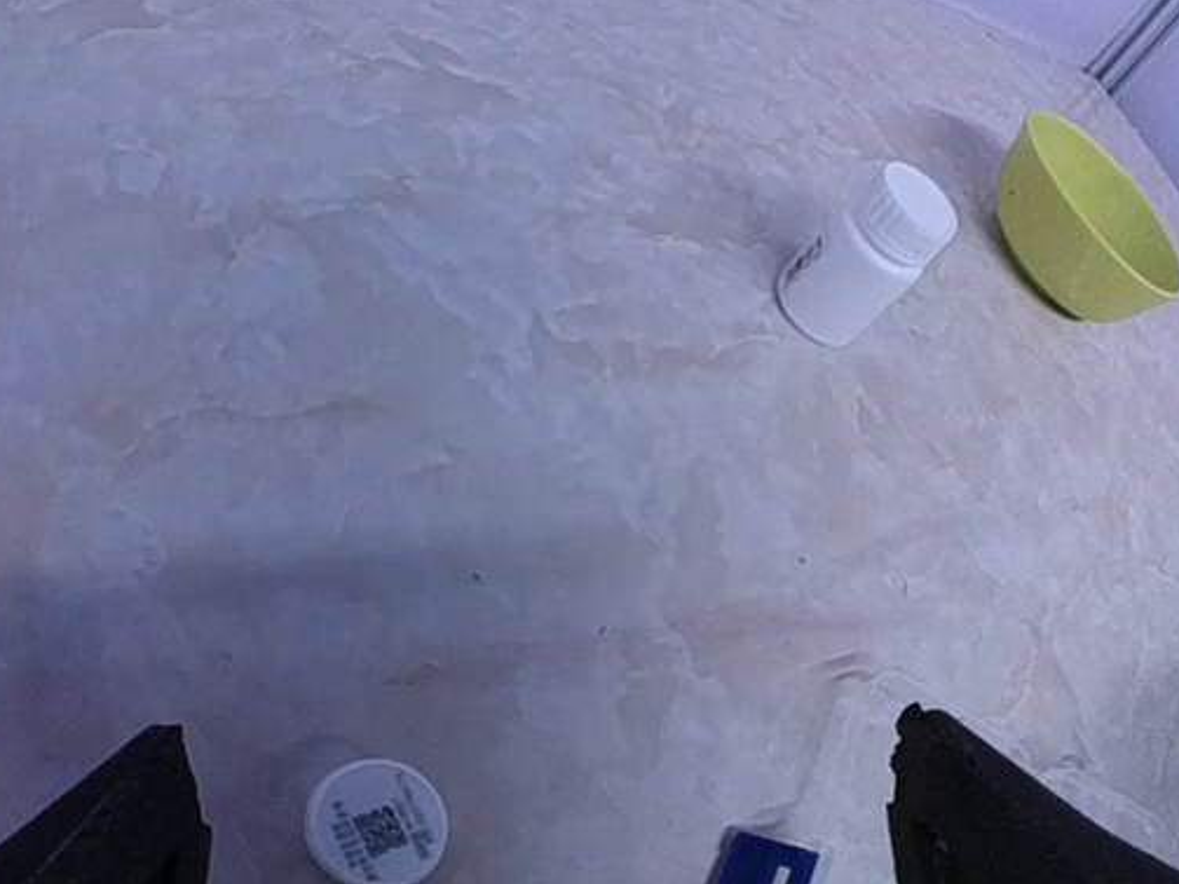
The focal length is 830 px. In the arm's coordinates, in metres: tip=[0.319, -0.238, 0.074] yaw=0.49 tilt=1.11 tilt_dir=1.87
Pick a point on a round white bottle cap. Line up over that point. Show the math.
Round white bottle cap: pixel (378, 819)
Going straight down, the gripper lands at: (438, 809)
Error right in the picture ≈ -0.012 m
Error up in the picture ≈ -0.003 m
Picture right, in the arm's axes = (cos(yaw), sin(yaw)) = (cos(0.49), sin(0.49)) = (0.882, 0.471)
Picture up, in the arm's axes = (-sin(yaw), cos(yaw)) = (-0.471, 0.882)
Move = error right × picture right + error up × picture up = -0.012 × (0.882, 0.471) + (-0.003) × (-0.471, 0.882) = (-0.009, -0.008) m
Goal = tip + move = (0.319, -0.238) + (-0.009, -0.008) = (0.310, -0.246) m
Distance to move = √((-0.009)² + (-0.008)²) = 0.012 m
Lined up before the move (within 0.02 m)? 0.012 < 0.02, so yes
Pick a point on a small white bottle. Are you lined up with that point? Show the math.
Small white bottle: pixel (889, 233)
Going straight down, the gripper lands at: (438, 809)
Error right in the picture ≈ 0.114 m
Error up in the picture ≈ 0.144 m
Picture right, in the arm's axes = (cos(yaw), sin(yaw)) = (cos(0.49), sin(0.49)) = (0.882, 0.471)
Picture up, in the arm's axes = (-sin(yaw), cos(yaw)) = (-0.471, 0.882)
Move = error right × picture right + error up × picture up = 0.114 × (0.882, 0.471) + 0.144 × (-0.471, 0.882) = (0.033, 0.181) m
Goal = tip + move = (0.319, -0.238) + (0.033, 0.181) = (0.352, -0.057) m
Distance to move = √(0.033² + 0.181²) = 0.184 m
Lined up (within 0.02 m)? 0.184 ≥ 0.02, so no
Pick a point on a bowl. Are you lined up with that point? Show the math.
Bowl: pixel (1081, 228)
Going straight down, the gripper lands at: (438, 809)
Error right in the picture ≈ 0.247 m
Error up in the picture ≈ 0.196 m
Picture right, in the arm's axes = (cos(yaw), sin(yaw)) = (cos(0.49), sin(0.49)) = (0.882, 0.471)
Picture up, in the arm's axes = (-sin(yaw), cos(yaw)) = (-0.471, 0.882)
Move = error right × picture right + error up × picture up = 0.247 × (0.882, 0.471) + 0.196 × (-0.471, 0.882) = (0.126, 0.289) m
Goal = tip + move = (0.319, -0.238) + (0.126, 0.289) = (0.445, 0.051) m
Distance to move = √(0.126² + 0.289²) = 0.315 m
Lined up (within 0.02 m)? 0.315 ≥ 0.02, so no
